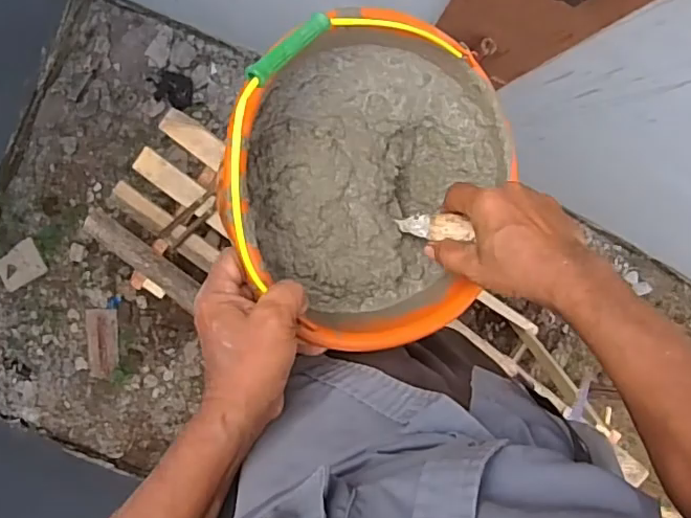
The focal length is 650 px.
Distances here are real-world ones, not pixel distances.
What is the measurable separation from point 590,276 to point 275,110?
0.300 metres

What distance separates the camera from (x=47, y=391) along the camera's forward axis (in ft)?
8.244

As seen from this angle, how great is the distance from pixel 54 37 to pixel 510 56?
77.40 inches

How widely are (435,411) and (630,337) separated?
0.477 ft

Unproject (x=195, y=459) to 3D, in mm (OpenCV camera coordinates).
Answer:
(-98, 132, 405)

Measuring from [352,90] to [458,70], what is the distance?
3.95 inches

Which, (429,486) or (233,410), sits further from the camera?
(233,410)

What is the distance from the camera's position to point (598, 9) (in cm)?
73.0

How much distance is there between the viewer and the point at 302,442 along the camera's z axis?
1.490ft

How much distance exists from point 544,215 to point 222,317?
0.847ft

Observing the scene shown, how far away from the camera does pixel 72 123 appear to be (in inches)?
95.51

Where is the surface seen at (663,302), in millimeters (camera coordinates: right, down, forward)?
(1482, 202, 2751)

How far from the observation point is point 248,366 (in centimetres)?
42.2

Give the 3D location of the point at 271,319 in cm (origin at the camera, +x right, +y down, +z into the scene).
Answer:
(-5.0, 4.1, 43.6)

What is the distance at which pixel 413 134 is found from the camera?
60.9 cm

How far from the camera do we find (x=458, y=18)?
40.45 inches

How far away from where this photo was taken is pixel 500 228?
0.480m

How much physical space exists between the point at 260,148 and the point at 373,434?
25.7 cm

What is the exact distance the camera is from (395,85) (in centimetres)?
58.0
